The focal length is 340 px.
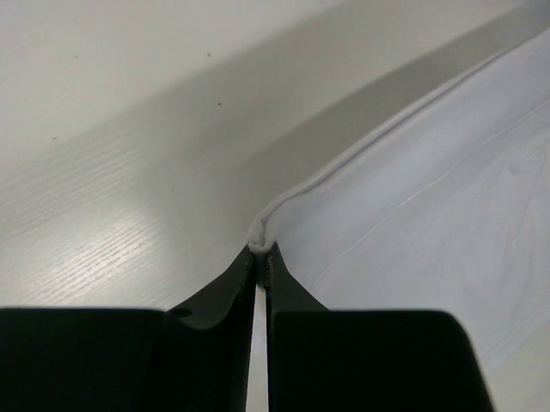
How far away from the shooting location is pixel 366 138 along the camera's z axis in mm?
280

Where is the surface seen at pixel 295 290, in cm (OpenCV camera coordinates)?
(0.5, 2.2, 9.2)

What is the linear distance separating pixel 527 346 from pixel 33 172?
490 mm

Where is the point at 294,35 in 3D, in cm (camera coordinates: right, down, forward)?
(1.5, -13.7, 26.4)

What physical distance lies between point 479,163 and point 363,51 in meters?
0.150

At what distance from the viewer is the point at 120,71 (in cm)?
23.4

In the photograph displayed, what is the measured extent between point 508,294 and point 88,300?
0.389 meters

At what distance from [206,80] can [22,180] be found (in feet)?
0.473

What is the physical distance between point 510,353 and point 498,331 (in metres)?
0.036

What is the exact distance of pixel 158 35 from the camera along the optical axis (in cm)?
23.8

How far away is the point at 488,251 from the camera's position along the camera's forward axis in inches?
12.92

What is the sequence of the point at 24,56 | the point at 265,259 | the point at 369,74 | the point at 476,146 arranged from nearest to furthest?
1. the point at 265,259
2. the point at 24,56
3. the point at 369,74
4. the point at 476,146

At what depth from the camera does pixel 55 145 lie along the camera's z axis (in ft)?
0.750

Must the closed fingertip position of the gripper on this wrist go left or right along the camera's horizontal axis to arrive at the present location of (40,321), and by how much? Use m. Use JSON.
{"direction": "left", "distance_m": 0.017}

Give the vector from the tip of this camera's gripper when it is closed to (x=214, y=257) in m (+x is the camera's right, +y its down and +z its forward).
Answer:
(-0.042, 0.022, 0.117)

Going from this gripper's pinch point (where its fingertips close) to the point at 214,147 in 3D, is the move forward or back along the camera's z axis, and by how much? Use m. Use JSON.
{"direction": "forward", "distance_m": 0.108}

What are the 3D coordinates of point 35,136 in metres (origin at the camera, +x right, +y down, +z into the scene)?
(-0.161, -0.049, 0.225)

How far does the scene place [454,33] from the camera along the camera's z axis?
0.302m

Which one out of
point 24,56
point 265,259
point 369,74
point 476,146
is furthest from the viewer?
point 476,146

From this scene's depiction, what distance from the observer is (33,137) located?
0.225m

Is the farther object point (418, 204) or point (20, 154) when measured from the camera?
point (418, 204)

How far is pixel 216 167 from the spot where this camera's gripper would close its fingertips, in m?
0.126

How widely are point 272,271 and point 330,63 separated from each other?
0.221m

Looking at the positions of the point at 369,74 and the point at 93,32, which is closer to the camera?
the point at 93,32

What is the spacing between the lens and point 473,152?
30.7 centimetres

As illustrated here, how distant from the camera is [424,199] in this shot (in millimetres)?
299
